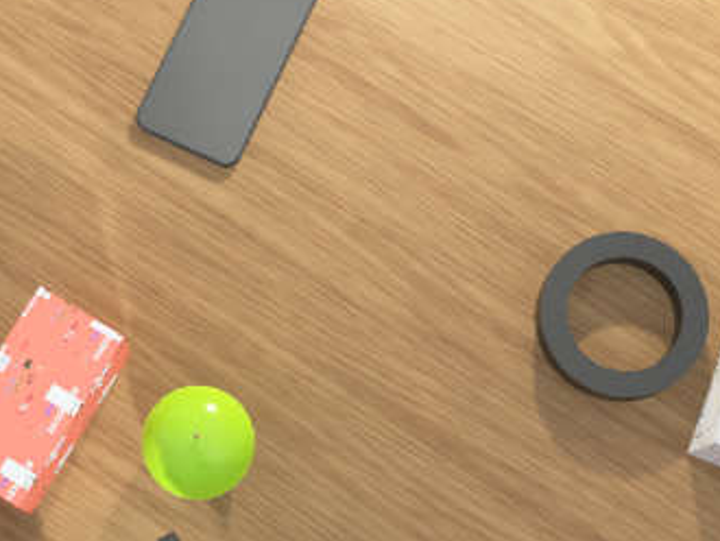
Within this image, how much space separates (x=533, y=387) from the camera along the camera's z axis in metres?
1.225

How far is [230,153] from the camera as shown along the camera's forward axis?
4.053ft

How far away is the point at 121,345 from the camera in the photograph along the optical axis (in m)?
1.152

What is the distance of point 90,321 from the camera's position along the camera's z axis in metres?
1.145

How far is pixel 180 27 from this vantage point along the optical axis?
4.105 feet

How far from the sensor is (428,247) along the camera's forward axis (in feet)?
4.066
